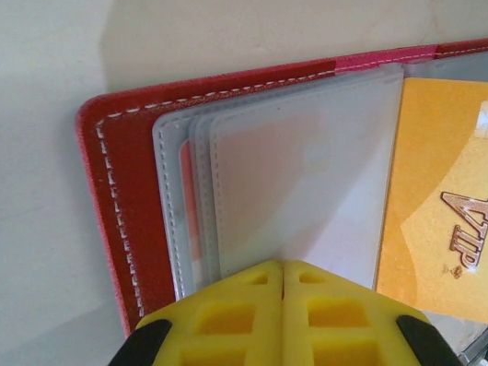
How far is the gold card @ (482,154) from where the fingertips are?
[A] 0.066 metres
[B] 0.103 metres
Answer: [A]
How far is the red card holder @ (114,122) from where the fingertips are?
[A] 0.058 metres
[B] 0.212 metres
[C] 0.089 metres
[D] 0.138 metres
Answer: [A]
